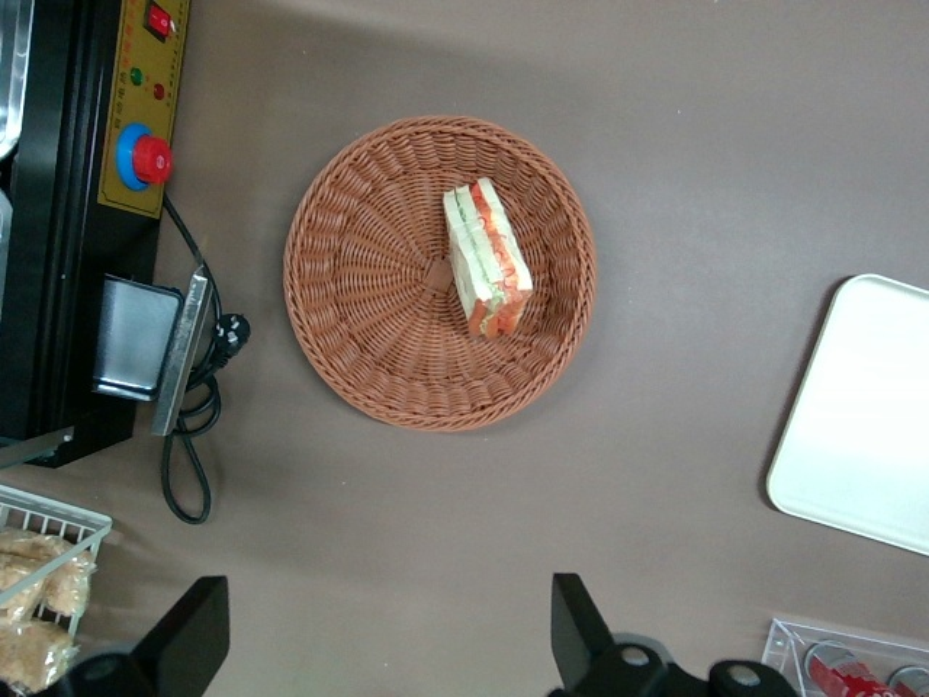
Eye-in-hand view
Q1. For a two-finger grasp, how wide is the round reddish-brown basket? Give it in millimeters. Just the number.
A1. 292

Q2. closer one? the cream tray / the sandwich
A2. sandwich

